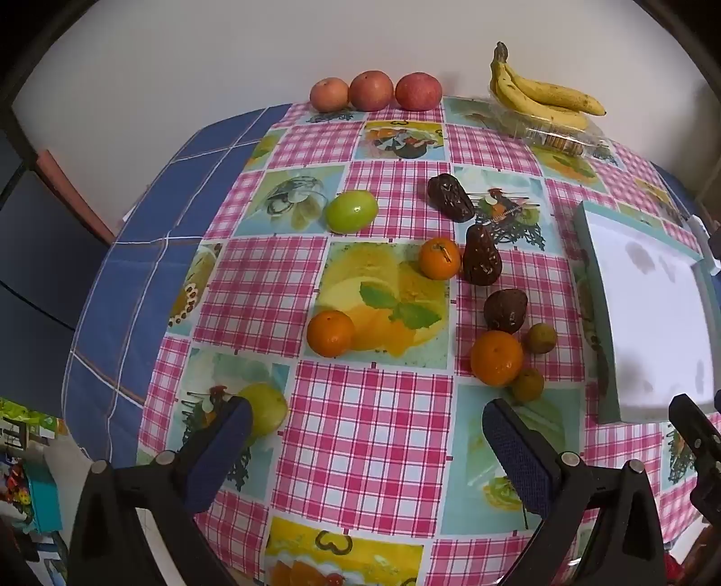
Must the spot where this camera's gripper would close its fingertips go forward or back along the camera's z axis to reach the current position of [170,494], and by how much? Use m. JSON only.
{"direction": "back", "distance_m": 0.086}

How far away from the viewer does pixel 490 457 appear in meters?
0.17

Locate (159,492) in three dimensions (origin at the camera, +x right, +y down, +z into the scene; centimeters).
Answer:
(-5.1, 4.4, 4.4)

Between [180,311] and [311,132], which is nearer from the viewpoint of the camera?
[180,311]

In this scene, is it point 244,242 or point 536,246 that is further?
point 244,242

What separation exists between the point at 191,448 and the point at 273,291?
0.635 ft

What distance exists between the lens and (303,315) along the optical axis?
23.0 cm

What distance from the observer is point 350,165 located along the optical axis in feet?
0.99

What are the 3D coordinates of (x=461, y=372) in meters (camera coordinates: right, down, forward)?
(0.072, 0.041, 0.195)

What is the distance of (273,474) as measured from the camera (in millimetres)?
176

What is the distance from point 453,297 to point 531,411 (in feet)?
0.37

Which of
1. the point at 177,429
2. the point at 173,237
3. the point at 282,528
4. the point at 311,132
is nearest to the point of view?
the point at 282,528

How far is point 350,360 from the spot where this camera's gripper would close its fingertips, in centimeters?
8.0

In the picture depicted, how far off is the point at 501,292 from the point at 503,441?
0.13 meters

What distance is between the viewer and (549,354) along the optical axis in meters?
0.19

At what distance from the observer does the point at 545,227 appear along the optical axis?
237mm

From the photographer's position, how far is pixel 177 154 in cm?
43.7

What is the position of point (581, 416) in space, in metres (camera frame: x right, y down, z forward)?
(0.177, 0.081, 0.163)

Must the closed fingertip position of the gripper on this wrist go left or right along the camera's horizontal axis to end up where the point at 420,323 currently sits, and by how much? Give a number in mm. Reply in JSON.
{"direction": "right", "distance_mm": 44}

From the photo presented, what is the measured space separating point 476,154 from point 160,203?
50.3 centimetres

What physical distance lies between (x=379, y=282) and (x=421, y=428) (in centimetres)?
12.2

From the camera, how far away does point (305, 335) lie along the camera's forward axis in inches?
8.75

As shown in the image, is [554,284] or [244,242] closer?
[554,284]

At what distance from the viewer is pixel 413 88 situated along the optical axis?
1.031 ft

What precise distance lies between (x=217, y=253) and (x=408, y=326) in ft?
0.73

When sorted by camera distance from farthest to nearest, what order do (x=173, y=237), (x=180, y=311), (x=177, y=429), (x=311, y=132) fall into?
(x=311, y=132)
(x=173, y=237)
(x=180, y=311)
(x=177, y=429)

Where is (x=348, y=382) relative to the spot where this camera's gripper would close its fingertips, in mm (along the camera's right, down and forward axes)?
(-12, 14, 72)
